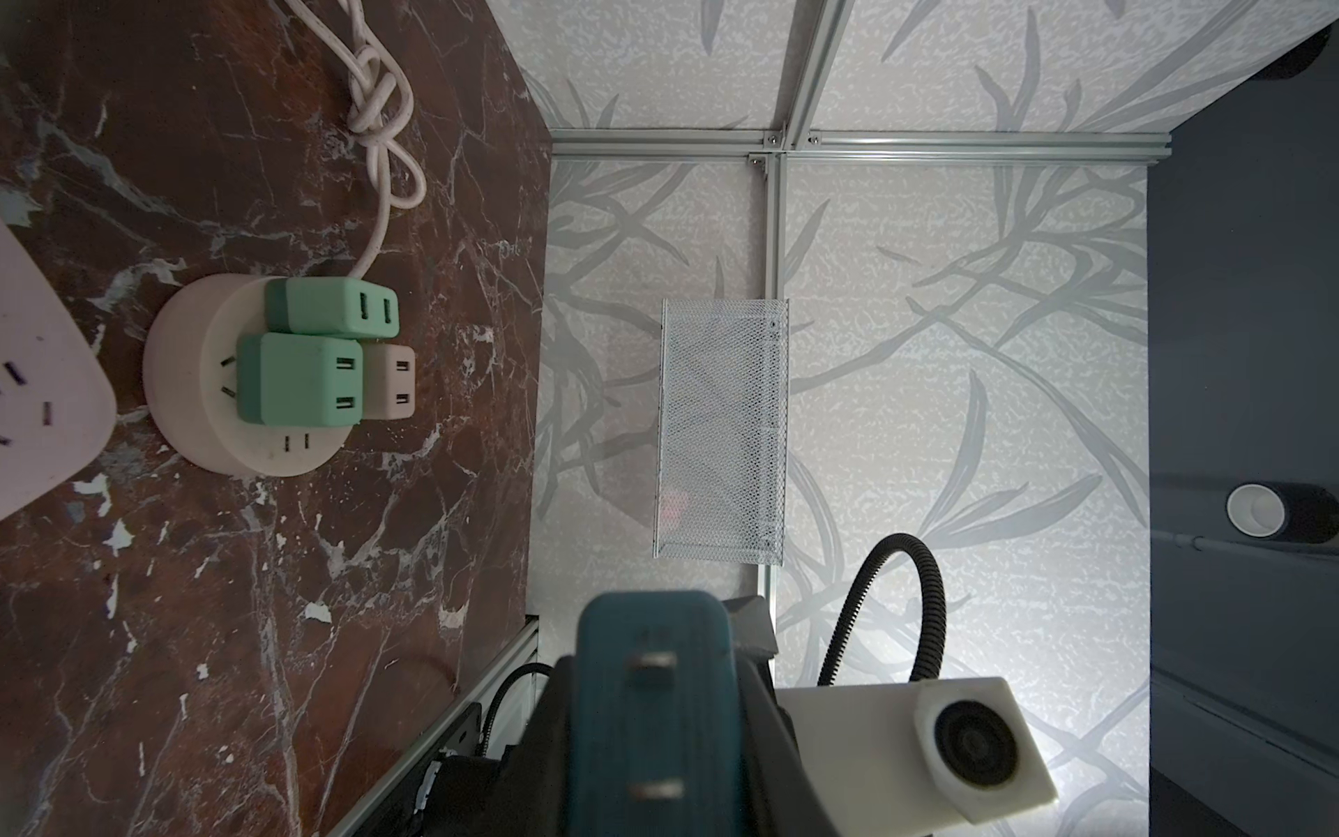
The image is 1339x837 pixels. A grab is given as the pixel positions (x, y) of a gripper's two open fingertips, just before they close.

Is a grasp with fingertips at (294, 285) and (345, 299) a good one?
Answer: No

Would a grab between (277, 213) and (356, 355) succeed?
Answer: No

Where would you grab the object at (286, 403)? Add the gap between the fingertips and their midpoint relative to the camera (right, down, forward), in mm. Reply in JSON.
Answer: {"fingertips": [[329, 264], [354, 432]], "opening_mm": 90, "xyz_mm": [-186, -35, 269]}

